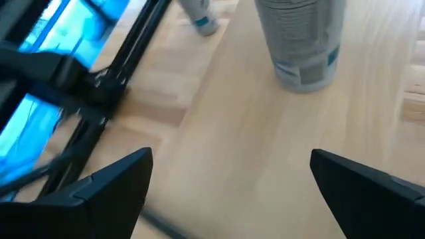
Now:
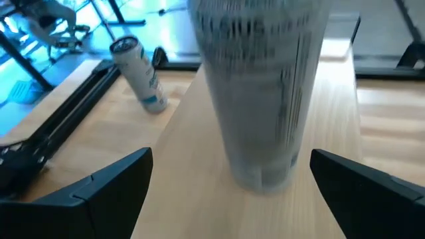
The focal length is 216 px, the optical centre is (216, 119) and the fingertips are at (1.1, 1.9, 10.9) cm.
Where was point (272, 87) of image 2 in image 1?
out of view
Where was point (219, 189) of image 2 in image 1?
[265, 91]
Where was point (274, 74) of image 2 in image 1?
out of view
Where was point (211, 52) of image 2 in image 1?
out of view
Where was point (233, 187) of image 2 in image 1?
[277, 88]
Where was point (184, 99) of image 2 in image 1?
[233, 18]
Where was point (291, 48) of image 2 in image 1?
out of view
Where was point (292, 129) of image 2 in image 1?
[325, 25]
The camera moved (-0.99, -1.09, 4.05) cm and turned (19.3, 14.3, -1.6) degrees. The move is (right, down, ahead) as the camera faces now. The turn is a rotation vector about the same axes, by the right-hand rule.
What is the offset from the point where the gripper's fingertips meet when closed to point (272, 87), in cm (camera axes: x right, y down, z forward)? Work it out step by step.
Match in image 1: out of view, so can't triangulate
Depth ≈ 10.3 cm
Right of the camera = (x - centre x) * depth / focal length = (272 - 216) * 10.3 / 216 = 2.7 cm
Down from the camera = (y - centre y) * depth / focal length = (87 - 119) * 10.3 / 216 = -1.5 cm
Offset = (right, down, depth) - fingertips = (2.7, -1.5, 10.3) - (1.1, 1.9, 10.9) = (1.6, -3.4, -0.6) cm
Would closing now pinch that exact spot? no
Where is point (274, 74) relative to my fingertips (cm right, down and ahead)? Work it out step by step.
Match in image 1: out of view, so can't triangulate
Depth ≈ 9.8 cm
Right of the camera = (x - centre x) * depth / focal length = (274 - 216) * 9.8 / 216 = 2.6 cm
Down from the camera = (y - centre y) * depth / focal length = (74 - 119) * 9.8 / 216 = -2.0 cm
Offset = (right, down, depth) - fingertips = (2.6, -2.0, 9.8) - (1.1, 1.9, 10.9) = (1.5, -3.9, -1.1) cm
Would closing now pinch that exact spot? no
